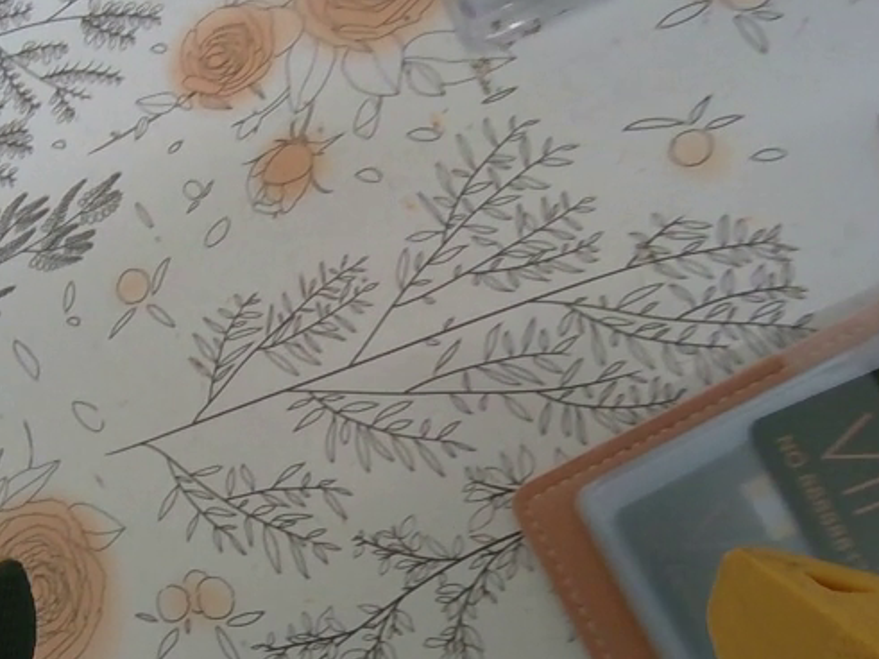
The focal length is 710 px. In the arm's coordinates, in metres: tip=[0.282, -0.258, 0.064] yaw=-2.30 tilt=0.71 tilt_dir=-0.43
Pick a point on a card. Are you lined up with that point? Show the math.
Card: at (845, 452)
Going straight down, the gripper lands at: (435, 554)
Gap right in the image ~ 0.074 m
Gap up in the image ~ 0.018 m
Image right, in the arm's axes = (cos(yaw), sin(yaw)) = (cos(-2.30), sin(-2.30)) = (-0.666, -0.746)
Image up, in the arm's axes = (-sin(yaw), cos(yaw)) = (0.746, -0.666)
Move = gap right * image right + gap up * image up = 0.074 * (-0.666, -0.746) + 0.018 * (0.746, -0.666) = (-0.036, -0.067) m
Target = tip + move = (0.282, -0.258) + (-0.036, -0.067) = (0.246, -0.325) m
Distance to move = sqrt((-0.036)**2 + (-0.067)**2) = 0.076 m
Lined up (within 0.02 m)? 0.076 >= 0.02, so no
